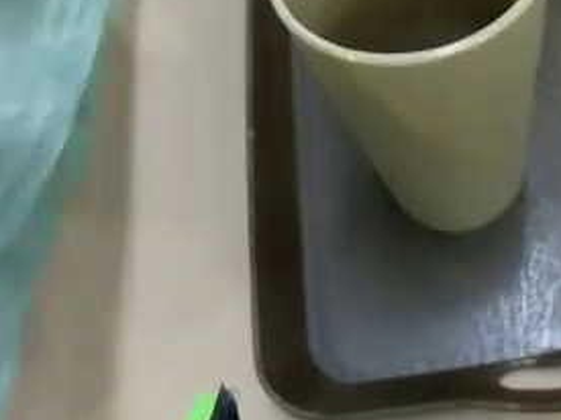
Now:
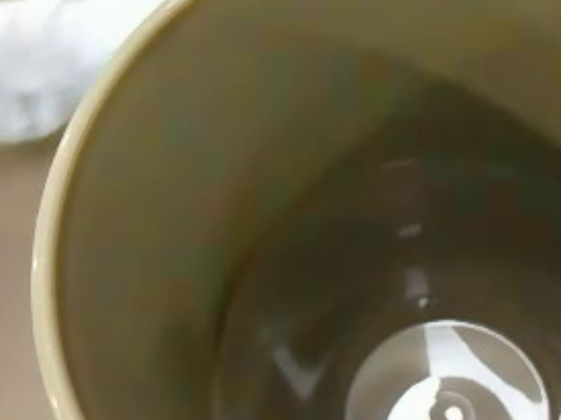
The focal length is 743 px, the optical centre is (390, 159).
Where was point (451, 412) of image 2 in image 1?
out of view
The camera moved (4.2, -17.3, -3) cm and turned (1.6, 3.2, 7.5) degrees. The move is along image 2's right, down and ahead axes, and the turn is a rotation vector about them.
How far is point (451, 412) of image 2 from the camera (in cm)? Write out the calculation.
In image 1: out of view, so can't triangulate
Depth ≈ 14.5 cm
